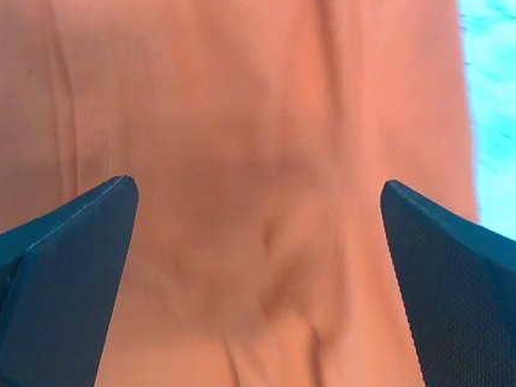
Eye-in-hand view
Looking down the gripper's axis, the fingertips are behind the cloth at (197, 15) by 0.084 m.
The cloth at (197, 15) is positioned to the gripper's left.
